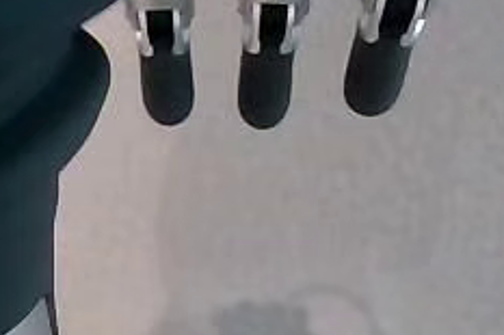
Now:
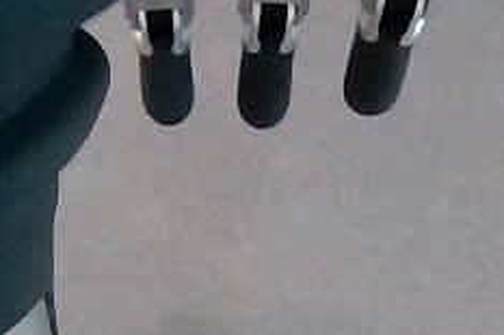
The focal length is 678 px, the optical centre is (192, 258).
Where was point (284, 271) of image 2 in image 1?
[428, 180]
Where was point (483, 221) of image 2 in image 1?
out of view
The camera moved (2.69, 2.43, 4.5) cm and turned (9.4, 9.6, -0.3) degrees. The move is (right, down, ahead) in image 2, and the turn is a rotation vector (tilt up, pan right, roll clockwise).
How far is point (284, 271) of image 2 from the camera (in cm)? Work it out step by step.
Same point in image 1: (428, 180)
Lens distortion: small
With the camera's turn undone = (428, 180) rotated by (-9.4, -9.6, 0.3) degrees = (306, 294)
Disparity in y = 294 − 271 = 23 px
Pixels from centre = 294 − 258 = 36 px
Depth = (focal length × move down − pixels from centre × move ahead) ÷ disparity = (678 × 2.43 − 36 × 4.5) ÷ 23 = (1647.54 − 162) ÷ 23 = 1485.54 ÷ 23 = 64.6 cm
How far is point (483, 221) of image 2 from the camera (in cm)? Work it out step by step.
Same point in image 1: out of view, so can't triangulate
Depth ≈ 67.0 cm
